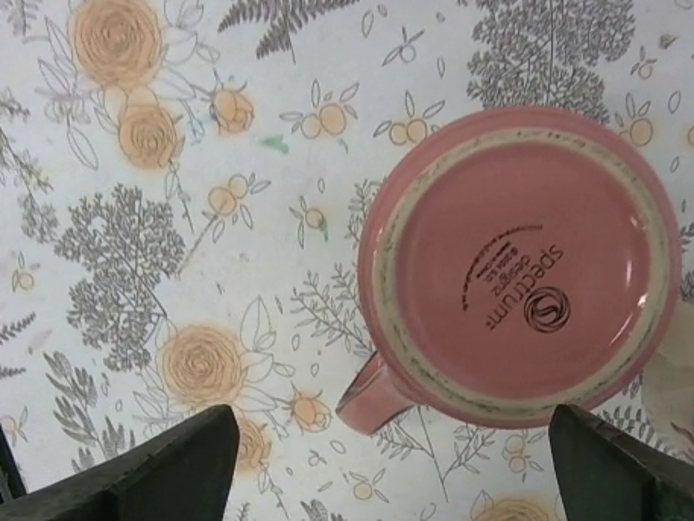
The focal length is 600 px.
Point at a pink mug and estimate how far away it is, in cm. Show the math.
Pixel: (520, 246)
Endpoints: (359, 271), (679, 271)
Size in the image = 679 - 359 = 320 px
Real size ≈ 8.2 cm
Depth = focal length * real size / size in the image = 600 * 8.2 / 320 = 15.4 cm
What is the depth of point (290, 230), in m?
0.27
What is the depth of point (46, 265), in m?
0.27
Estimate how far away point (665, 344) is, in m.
0.20
